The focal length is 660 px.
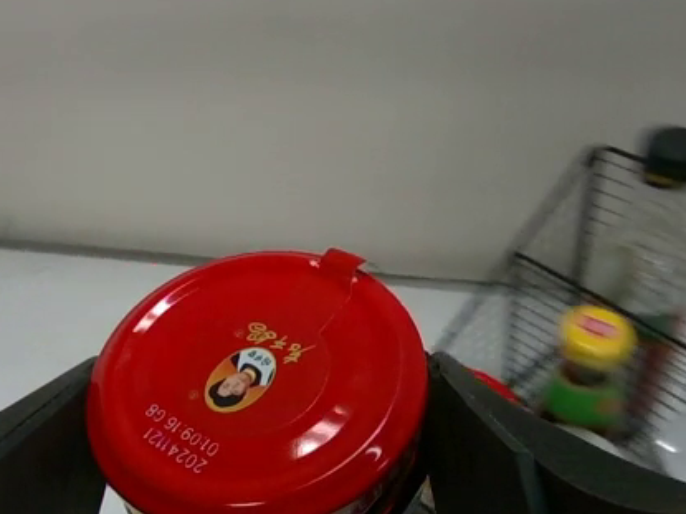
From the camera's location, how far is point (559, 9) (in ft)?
1.679

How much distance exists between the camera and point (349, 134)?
629 mm

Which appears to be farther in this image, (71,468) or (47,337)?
(47,337)

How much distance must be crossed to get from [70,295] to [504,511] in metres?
0.757

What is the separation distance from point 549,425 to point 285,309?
52mm

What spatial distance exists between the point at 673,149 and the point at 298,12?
33.6cm

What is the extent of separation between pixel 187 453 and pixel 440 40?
0.502m

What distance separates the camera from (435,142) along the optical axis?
61.2cm

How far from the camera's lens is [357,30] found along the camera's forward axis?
558 mm

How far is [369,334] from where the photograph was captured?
0.120 metres

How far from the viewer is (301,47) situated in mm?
581

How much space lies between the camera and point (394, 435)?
106 mm

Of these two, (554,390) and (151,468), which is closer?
(151,468)

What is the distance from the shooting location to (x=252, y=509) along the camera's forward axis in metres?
0.096

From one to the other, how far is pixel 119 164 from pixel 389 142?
0.312 meters

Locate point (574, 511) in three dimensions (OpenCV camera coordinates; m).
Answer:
(0.024, 0.027, 0.070)

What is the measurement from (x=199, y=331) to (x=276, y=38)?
502 mm

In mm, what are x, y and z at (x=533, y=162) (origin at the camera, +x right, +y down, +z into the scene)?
(169, -84, 602)

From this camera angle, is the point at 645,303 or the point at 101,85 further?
the point at 101,85

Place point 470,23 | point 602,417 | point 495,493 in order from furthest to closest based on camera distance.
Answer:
point 470,23 > point 602,417 > point 495,493

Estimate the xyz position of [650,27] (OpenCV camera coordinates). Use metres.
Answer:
(0.226, -0.170, 0.506)

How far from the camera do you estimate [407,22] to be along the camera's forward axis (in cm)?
54.5

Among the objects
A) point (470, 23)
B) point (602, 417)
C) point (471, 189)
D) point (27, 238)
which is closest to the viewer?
point (602, 417)
